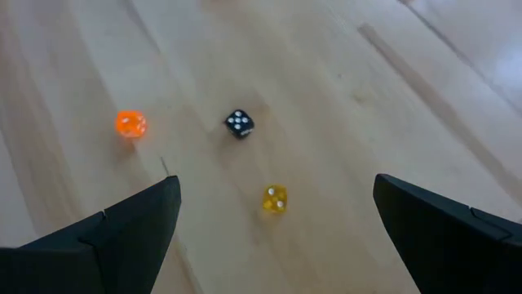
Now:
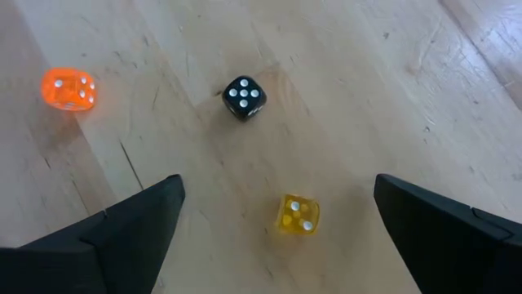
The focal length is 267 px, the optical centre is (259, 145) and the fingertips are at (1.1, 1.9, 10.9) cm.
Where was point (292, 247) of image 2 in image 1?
[273, 223]
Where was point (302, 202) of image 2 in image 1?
[276, 188]
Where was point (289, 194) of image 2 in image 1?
[270, 185]
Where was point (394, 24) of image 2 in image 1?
[345, 69]
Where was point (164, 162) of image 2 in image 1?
[188, 169]
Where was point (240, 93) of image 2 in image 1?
[235, 120]
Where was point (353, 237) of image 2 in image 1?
[317, 214]
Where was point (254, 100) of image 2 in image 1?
[245, 125]
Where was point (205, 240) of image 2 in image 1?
[213, 220]
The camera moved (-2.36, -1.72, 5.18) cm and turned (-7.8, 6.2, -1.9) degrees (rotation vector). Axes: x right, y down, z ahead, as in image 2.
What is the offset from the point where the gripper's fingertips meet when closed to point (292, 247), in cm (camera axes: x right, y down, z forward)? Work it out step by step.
Same point in image 1: (273, 223)
Lens distortion: small
Without the rotation = (273, 223) rotated by (7.8, -6.2, 1.9) degrees = (242, 185)
Shift in y = 185 − 247 = -62 px
Pixels from centre = 185 − 145 = 40 px
Depth = (focal length × move down − pixels from centre × move ahead) ÷ shift = (267 × (-1.72) − 40 × 5.18) ÷ (-62) = (-459.24 − 207.2) ÷ (-62) = -666.44 ÷ (-62) = 10.7 cm
Right of the camera = (x − centre x) × depth ÷ focal length = (292 − 259) × 10.7 ÷ 267 = 1.3 cm
Down from the camera = (y − centre y) × depth ÷ focal length = (247 − 145) × 10.7 ÷ 267 = 4.1 cm
From the fingertips = (right, down, depth) − fingertips = (1.3, 4.1, 10.7) − (1.1, 1.9, 10.9) = (0.2, 2.2, -0.2) cm
Between the fingers? no
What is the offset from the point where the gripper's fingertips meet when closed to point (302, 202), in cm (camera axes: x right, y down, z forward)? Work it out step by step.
Same point in image 1: (276, 188)
Lens distortion: small
Without the rotation = (276, 188) rotated by (7.8, -6.2, 1.9) degrees = (246, 151)
Shift in x = 246 − 302 = -56 px
Pixels from centre = 246 − 259 = -13 px
Depth = (focal length × move right − pixels from centre × move ahead) ÷ shift = (267 × (-2.36) − (-13) × 5.18) ÷ (-56) = (-630.12 − (-67.34)) ÷ (-56) = -562.78 ÷ (-56) = 10.0 cm
Right of the camera = (x − centre x) × depth ÷ focal length = (302 − 259) × 10.0 ÷ 267 = 1.6 cm
Down from the camera = (y − centre y) × depth ÷ focal length = (202 − 145) × 10.0 ÷ 267 = 2.1 cm
From the fingertips = (right, down, depth) − fingertips = (1.6, 2.1, 10.0) − (1.1, 1.9, 10.9) = (0.5, 0.2, -0.9) cm
Between the fingers? yes
